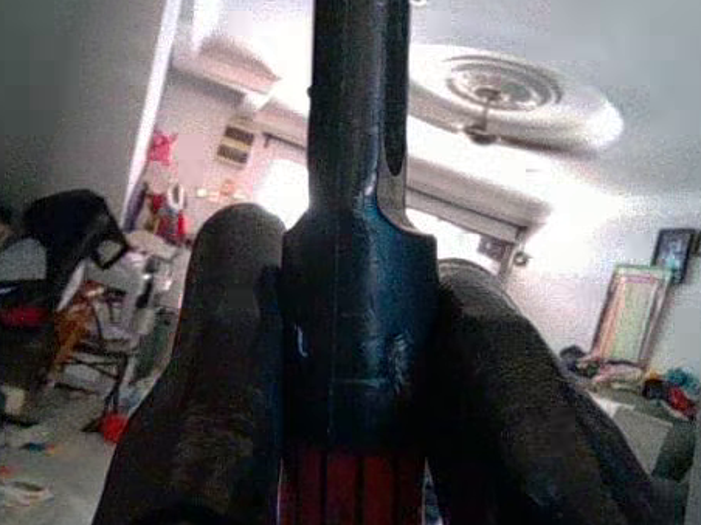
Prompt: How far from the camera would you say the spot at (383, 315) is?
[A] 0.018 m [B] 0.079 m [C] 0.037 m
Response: B

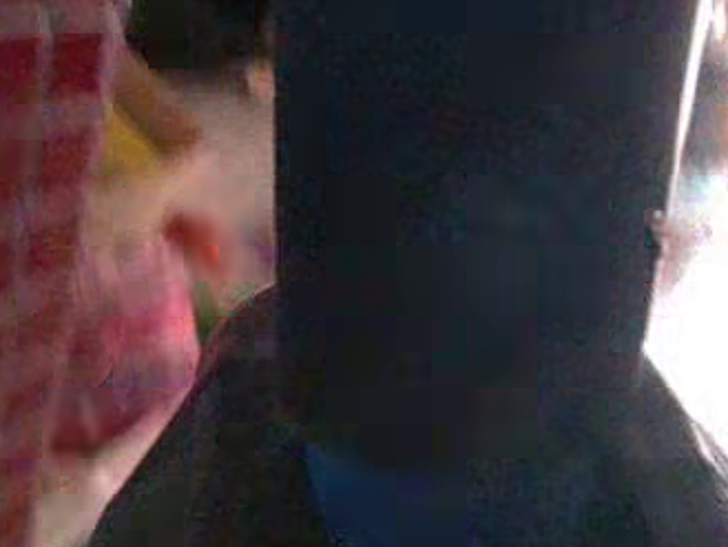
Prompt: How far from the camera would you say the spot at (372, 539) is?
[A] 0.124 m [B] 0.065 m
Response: B

